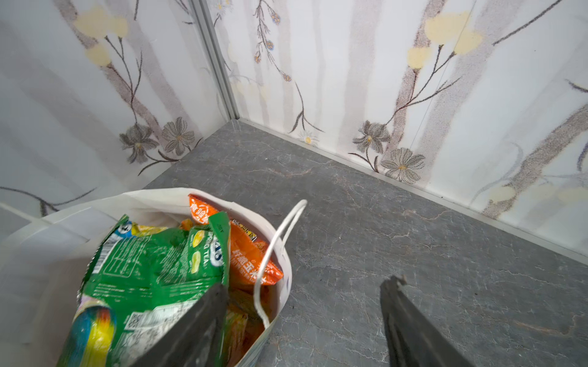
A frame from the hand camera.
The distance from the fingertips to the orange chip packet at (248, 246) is fourteen centimetres.
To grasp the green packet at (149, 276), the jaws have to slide left.
